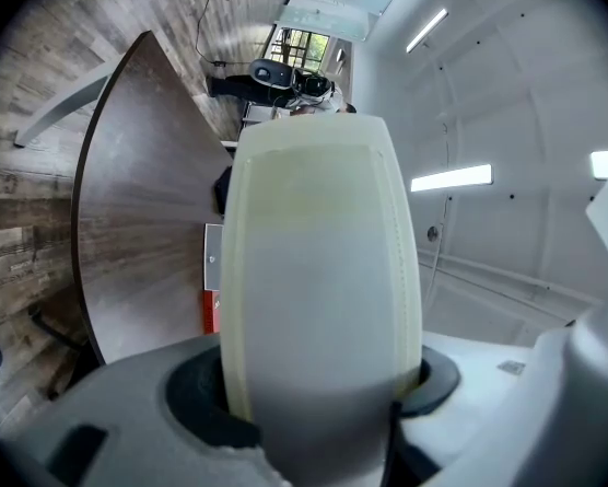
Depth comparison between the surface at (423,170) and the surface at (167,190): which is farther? the surface at (423,170)
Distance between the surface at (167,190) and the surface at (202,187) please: approximately 19.5 centimeters
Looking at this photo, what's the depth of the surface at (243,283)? approximately 6.5 centimeters
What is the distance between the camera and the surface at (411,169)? approximately 315.5 centimeters
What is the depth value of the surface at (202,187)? approximately 49.5 centimeters
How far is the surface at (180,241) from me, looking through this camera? approximately 39.7 centimeters
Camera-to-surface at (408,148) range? approximately 317.0 centimeters
